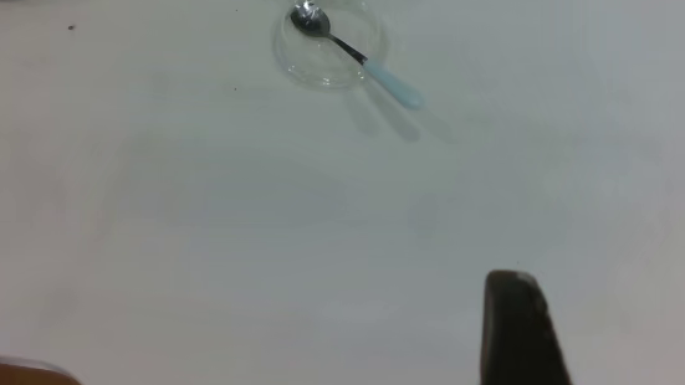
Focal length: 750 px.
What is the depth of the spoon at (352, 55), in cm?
58.9
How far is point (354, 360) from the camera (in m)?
0.448
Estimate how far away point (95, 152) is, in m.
0.511
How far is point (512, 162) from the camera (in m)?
0.527
